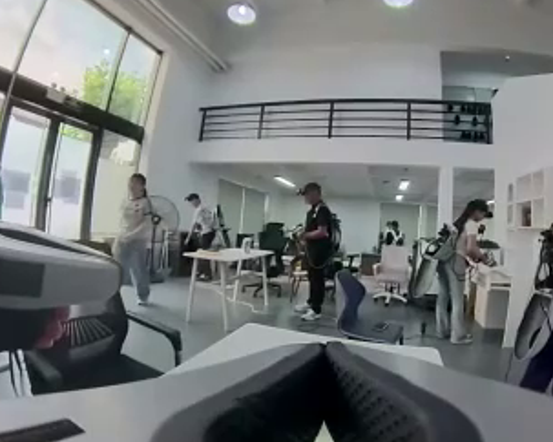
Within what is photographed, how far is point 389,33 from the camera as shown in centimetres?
494.1

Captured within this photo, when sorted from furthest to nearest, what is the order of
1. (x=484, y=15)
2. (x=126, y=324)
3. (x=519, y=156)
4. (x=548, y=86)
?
(x=484, y=15)
(x=519, y=156)
(x=548, y=86)
(x=126, y=324)

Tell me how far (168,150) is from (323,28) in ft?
14.463

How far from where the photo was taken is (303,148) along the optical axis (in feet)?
17.840

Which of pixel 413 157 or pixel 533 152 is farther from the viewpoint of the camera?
pixel 413 157

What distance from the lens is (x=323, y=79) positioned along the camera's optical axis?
215.49 inches

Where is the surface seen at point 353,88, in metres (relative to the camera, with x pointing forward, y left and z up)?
(5.238, -1.530, 2.769)

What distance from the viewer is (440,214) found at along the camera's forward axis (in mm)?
4447

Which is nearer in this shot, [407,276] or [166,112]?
[407,276]

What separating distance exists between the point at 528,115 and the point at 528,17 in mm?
3803

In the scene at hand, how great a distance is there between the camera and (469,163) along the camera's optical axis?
13.860ft

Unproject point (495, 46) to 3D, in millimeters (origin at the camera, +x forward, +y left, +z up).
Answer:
(4045, -4463, 3711)

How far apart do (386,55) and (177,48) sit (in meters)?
4.581

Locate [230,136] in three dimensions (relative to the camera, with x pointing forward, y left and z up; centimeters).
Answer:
(620.2, 107.0, 191.3)

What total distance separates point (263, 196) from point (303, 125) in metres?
2.846

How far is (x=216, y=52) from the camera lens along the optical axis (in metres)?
6.353

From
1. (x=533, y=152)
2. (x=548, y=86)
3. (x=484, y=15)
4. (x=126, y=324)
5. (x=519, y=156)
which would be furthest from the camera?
(x=484, y=15)

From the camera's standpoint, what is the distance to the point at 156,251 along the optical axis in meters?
5.111

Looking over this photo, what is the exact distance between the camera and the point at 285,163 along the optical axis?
18.543ft

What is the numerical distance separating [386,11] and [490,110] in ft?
10.545

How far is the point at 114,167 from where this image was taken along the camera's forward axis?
499.7 cm

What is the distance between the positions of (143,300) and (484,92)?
27.400ft

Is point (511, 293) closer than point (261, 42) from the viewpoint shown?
Yes
